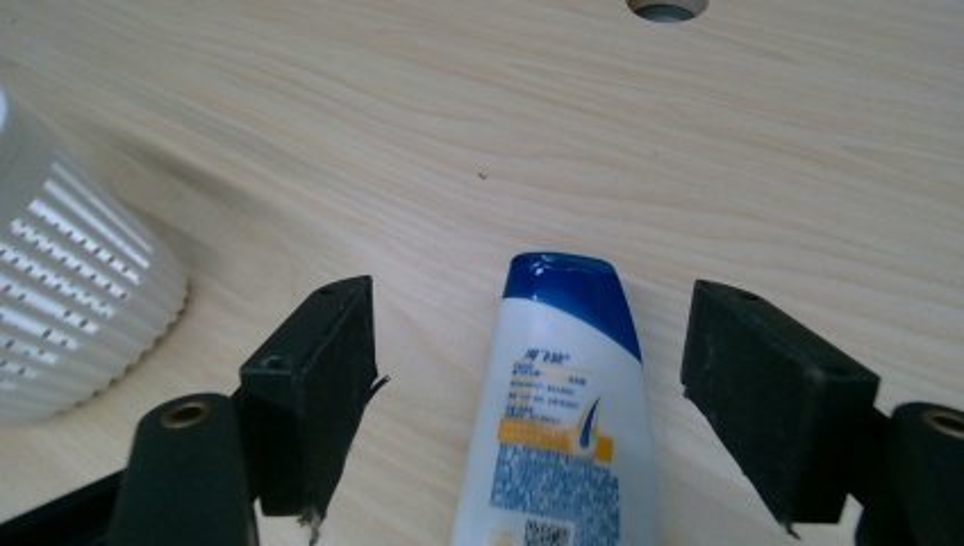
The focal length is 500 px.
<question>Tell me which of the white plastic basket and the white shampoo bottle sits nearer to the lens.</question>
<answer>It's the white shampoo bottle.</answer>
